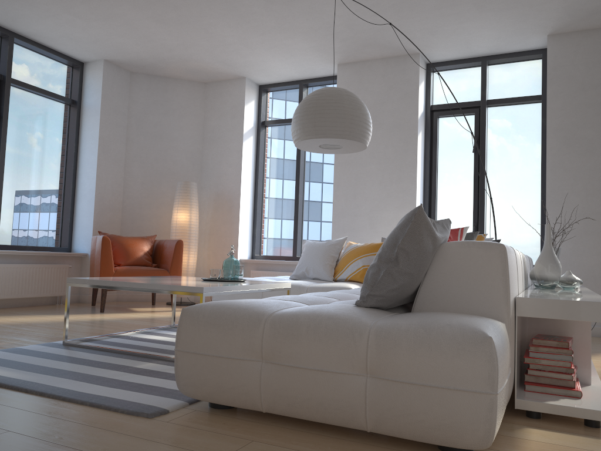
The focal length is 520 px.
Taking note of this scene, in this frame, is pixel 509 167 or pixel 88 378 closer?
pixel 88 378

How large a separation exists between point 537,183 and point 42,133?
225 inches

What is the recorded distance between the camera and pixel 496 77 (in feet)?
19.5

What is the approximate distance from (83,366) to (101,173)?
4.12 metres

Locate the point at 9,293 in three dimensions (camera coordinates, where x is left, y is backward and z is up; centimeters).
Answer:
(301, -539, -71)

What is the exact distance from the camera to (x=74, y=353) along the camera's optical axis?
10.1 feet

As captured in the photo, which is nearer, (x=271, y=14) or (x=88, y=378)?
(x=88, y=378)

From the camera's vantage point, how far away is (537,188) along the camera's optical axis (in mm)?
5667

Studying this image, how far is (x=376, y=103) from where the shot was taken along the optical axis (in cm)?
606

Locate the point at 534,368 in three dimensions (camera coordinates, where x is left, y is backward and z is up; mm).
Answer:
(-1046, -2328, -639)

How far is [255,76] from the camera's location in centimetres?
683

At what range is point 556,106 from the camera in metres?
5.22

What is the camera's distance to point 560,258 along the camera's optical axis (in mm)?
5105

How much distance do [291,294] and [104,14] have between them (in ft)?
11.2

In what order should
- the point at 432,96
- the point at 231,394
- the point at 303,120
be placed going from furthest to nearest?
1. the point at 432,96
2. the point at 303,120
3. the point at 231,394

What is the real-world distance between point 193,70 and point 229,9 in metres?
1.81

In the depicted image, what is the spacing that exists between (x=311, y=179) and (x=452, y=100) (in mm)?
2000

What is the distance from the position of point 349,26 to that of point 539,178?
2.62 m

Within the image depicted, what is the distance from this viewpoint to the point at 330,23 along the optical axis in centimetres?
523

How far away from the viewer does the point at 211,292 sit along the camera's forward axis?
2992mm

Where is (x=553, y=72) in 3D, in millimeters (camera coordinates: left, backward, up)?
(-2558, -5257, 1544)

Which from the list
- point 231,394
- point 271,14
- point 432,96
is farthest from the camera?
point 432,96

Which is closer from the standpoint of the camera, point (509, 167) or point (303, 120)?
point (303, 120)
